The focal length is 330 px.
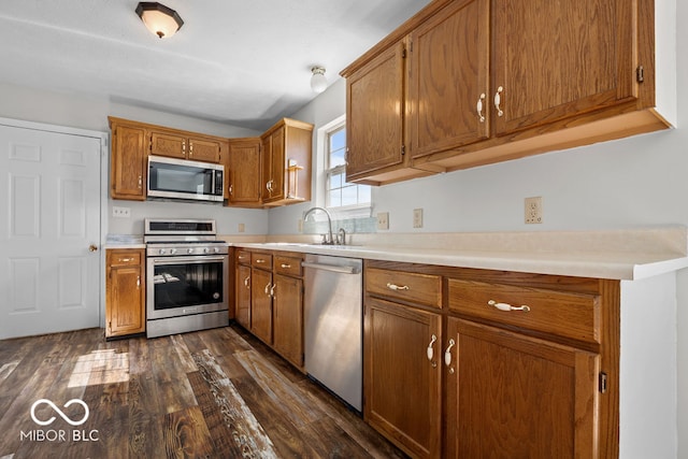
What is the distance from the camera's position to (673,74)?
1.14 m

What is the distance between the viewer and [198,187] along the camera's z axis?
12.0 ft

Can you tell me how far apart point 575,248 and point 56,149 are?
4.38m

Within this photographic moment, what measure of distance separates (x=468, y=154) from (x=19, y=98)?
416cm

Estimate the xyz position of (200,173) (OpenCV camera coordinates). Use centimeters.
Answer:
(-160, -62, 369)

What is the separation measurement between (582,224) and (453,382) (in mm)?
834

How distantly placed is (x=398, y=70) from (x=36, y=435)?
103 inches

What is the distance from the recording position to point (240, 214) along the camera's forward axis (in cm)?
427

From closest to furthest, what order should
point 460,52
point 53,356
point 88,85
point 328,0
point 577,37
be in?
point 577,37, point 460,52, point 328,0, point 53,356, point 88,85

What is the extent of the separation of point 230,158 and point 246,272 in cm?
154

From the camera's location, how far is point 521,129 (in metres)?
1.31

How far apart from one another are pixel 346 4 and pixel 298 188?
171 cm

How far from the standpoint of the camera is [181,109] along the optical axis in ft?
12.3

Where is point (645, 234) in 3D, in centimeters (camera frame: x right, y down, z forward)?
(107, 2, 118)

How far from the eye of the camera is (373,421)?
1602 mm

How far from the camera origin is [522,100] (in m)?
1.29

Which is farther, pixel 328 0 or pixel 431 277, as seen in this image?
pixel 328 0

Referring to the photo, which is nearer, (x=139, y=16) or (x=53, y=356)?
(x=139, y=16)

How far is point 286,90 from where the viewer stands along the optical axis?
10.8ft

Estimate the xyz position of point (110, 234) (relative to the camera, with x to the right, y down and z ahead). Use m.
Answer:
(-2.49, 0.06, 3.52)

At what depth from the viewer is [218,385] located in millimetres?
2084

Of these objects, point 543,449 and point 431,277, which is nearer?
point 543,449

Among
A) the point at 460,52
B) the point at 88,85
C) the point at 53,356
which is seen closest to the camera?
the point at 460,52
